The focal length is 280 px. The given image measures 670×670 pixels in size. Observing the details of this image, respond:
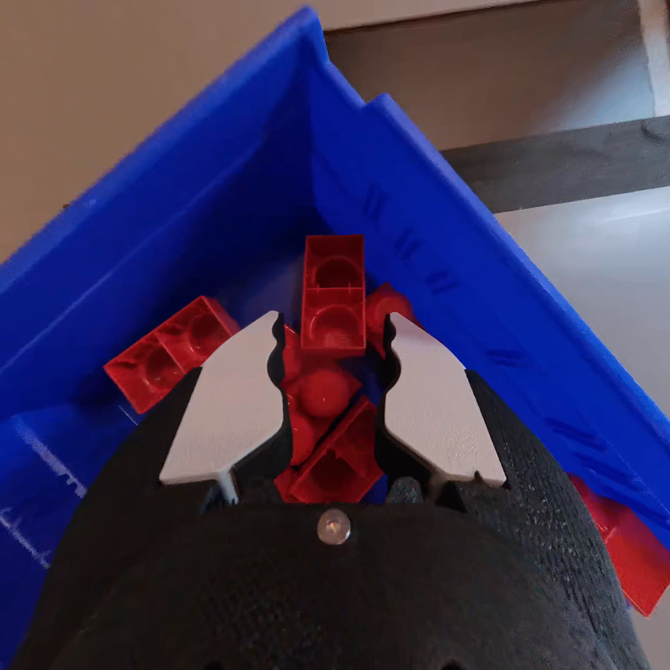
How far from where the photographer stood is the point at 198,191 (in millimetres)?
108

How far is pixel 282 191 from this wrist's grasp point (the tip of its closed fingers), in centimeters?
7.1

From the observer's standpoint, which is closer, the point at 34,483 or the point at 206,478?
the point at 206,478

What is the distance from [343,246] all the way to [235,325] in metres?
0.078

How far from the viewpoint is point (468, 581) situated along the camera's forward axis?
0.044 m

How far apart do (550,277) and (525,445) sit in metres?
0.174

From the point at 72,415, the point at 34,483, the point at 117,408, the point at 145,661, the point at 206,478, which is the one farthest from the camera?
the point at 117,408

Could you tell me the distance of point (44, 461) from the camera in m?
0.133

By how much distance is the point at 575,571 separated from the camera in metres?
0.048

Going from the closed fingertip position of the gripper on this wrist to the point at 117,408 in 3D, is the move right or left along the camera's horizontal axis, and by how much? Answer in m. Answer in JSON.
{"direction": "left", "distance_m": 0.139}

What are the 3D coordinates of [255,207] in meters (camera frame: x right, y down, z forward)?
(-0.040, -0.064, 0.141)

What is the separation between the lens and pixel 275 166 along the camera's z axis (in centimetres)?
12.6

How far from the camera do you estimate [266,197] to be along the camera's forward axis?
14.0 centimetres

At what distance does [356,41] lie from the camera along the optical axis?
187 millimetres

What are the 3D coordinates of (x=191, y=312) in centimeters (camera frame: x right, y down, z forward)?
(-7.8, -1.2, 15.3)

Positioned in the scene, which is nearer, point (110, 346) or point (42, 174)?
point (110, 346)

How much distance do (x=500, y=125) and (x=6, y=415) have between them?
32.7 centimetres

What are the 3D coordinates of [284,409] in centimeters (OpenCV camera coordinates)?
(-1.4, 2.1, 7.8)

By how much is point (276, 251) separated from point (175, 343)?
84mm

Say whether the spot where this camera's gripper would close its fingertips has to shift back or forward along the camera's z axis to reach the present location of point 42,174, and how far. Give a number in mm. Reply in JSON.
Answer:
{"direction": "forward", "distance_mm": 38}

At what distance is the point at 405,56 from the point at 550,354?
0.214m

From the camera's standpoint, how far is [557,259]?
7.61 inches

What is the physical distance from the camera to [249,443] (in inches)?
2.69

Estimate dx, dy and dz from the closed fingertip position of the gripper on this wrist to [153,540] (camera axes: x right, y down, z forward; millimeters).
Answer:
(-33, 46, -93)

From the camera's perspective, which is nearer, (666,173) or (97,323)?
(97,323)

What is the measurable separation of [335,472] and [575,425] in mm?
119

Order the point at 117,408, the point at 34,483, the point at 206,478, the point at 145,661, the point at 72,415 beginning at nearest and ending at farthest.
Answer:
the point at 145,661 < the point at 206,478 < the point at 34,483 < the point at 72,415 < the point at 117,408
